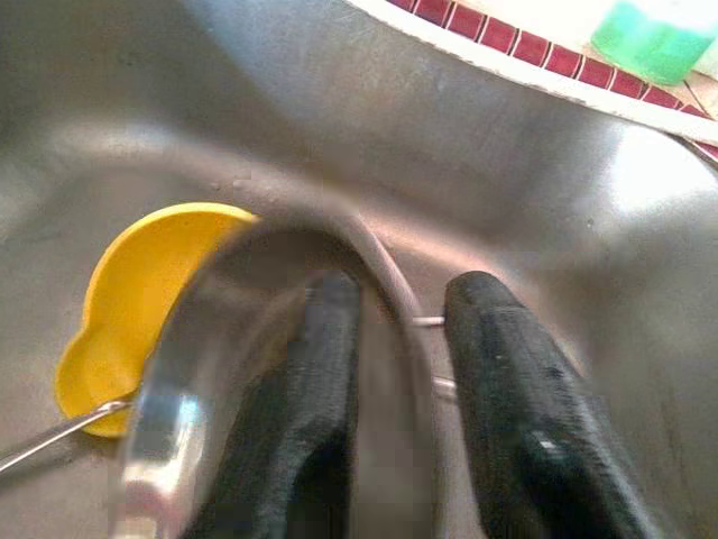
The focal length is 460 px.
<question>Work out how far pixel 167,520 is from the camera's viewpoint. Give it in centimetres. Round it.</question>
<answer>Estimated at 16 cm.</answer>
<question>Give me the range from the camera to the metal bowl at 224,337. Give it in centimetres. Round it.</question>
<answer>Estimated at 18 cm.</answer>
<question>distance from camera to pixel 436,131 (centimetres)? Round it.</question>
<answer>The depth is 26 cm.</answer>
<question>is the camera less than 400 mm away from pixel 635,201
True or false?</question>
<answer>True</answer>
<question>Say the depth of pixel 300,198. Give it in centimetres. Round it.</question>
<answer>Around 31 cm.</answer>
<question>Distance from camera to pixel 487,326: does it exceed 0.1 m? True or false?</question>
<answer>False</answer>
